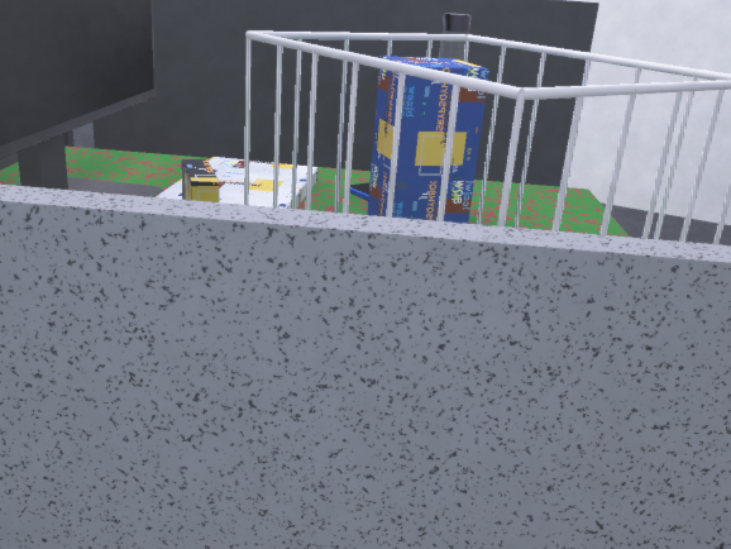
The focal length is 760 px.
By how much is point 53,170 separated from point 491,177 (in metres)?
0.744

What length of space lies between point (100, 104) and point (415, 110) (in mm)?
453

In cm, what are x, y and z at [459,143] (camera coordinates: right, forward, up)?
(7.9, 64.7, 11.0)

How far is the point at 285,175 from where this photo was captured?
39.09 inches

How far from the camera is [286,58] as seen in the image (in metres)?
1.260

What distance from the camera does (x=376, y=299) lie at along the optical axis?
278 mm

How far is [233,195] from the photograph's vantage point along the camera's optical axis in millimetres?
889

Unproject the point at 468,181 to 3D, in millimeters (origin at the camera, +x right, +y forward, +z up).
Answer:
(89, 663, 80)

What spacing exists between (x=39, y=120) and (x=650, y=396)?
67.5 centimetres

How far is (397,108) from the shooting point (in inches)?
19.57

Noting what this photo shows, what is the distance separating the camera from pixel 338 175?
0.740 meters

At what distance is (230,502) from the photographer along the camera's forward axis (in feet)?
1.031

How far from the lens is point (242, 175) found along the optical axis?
3.205 feet

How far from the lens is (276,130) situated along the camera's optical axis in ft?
2.047

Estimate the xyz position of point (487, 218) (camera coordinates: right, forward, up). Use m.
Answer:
(0.150, 0.945, 0.069)
